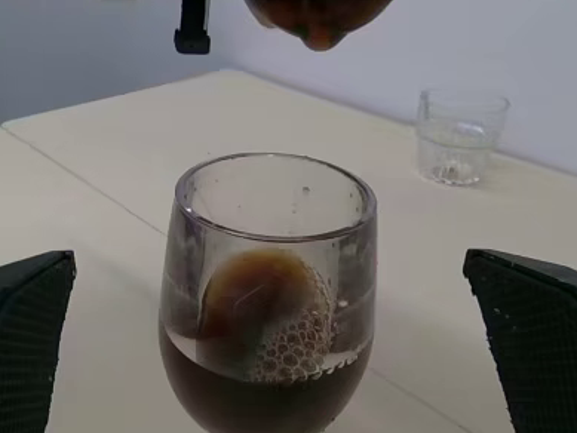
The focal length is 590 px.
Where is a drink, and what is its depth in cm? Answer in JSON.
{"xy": [267, 365], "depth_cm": 17.2}
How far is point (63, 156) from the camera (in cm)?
64.6
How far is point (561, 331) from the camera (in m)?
0.076
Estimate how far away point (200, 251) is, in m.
0.174
